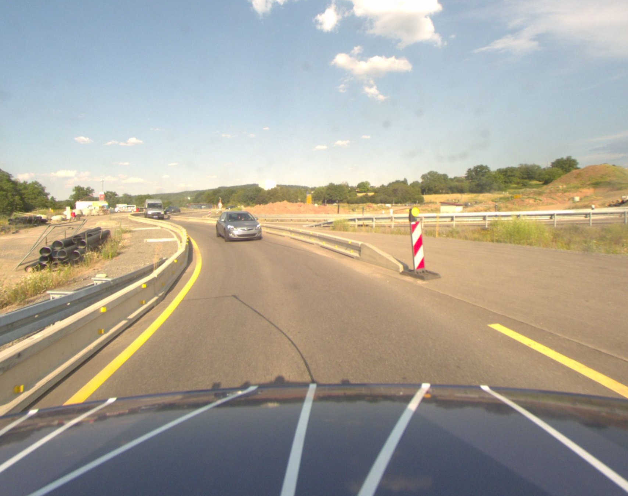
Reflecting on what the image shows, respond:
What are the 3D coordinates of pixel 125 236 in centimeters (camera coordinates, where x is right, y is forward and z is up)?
(-1214, 2143, 81)

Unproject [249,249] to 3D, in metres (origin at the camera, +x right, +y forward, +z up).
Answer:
(-2.74, 14.25, -0.02)

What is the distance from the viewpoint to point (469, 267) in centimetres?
838

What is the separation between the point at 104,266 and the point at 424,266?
1060 centimetres

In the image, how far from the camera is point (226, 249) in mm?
14450

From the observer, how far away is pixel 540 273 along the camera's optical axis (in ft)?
24.2

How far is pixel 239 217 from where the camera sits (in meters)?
18.8

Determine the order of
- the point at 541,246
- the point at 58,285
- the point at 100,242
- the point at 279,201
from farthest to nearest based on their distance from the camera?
the point at 279,201 → the point at 100,242 → the point at 541,246 → the point at 58,285

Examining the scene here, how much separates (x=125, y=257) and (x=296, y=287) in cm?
880

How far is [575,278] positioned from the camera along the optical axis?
22.6 feet

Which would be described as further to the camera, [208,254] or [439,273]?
[208,254]

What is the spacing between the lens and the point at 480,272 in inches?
312

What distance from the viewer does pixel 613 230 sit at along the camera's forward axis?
16.1m

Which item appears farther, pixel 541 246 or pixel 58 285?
pixel 541 246

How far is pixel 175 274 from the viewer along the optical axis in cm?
868

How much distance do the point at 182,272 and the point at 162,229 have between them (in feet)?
61.5

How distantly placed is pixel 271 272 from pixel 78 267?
777 cm

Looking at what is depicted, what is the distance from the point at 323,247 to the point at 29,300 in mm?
8571

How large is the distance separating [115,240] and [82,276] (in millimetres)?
7838

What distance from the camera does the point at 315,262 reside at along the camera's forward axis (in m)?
10.3

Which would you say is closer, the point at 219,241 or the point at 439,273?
the point at 439,273

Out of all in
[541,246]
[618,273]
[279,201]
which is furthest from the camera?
[279,201]

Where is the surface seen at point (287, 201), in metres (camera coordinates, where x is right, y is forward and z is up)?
(-6.31, 77.61, 11.01)
